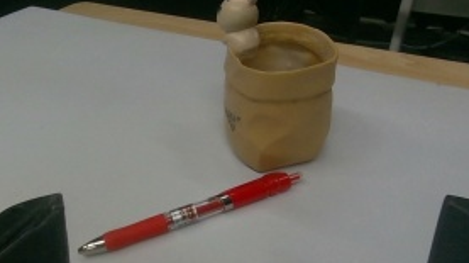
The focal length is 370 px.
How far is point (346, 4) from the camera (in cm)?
172.2
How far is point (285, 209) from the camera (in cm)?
23.9
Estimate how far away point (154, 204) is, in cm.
25.1
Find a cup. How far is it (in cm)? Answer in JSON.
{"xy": [280, 77], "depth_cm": 20.9}
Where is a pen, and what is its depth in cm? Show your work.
Position in the image: (273, 184)
Edges: (78, 252), (299, 174)
Span in the image = √((299 − 78)² + (252 − 174)²) = 234 px
Real span ≈ 14.9 cm
Distance from the camera = focal length × real span / span in the image = 370 × 14.9 / 234 = 23.6 cm
